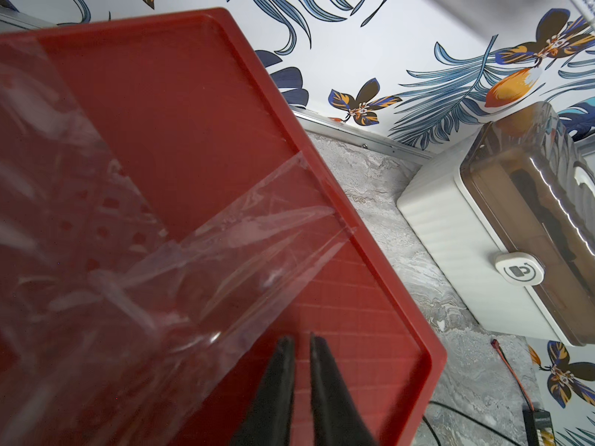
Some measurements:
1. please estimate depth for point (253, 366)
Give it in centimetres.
approximately 9 cm
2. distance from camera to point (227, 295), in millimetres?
approximately 89 mm
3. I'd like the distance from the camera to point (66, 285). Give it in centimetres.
approximately 7 cm
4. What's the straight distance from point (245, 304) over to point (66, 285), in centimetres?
approximately 5 cm
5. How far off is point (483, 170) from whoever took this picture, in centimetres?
approximately 34 cm
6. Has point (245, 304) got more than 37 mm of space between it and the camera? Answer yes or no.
yes
